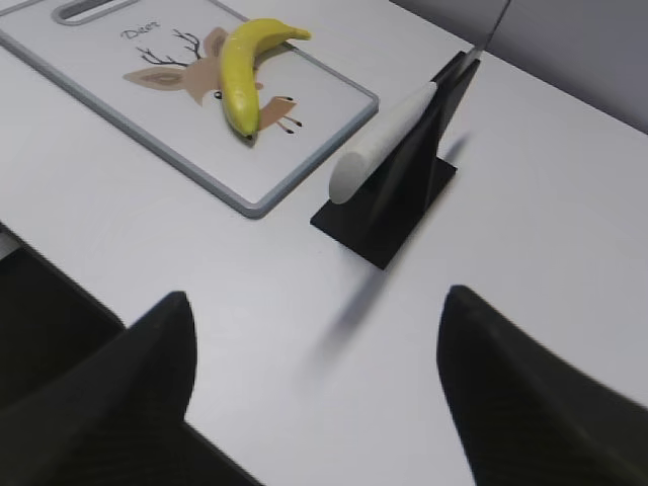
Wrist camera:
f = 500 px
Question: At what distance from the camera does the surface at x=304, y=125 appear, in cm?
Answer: about 49.6 centimetres

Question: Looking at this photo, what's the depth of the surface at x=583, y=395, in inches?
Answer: about 3.0 inches

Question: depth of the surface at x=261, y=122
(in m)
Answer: about 0.487 metres

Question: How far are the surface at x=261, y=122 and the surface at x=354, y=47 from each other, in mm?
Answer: about 188 millimetres

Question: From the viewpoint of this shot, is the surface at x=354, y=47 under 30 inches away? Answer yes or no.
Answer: yes

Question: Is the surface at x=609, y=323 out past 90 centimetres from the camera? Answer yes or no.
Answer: no

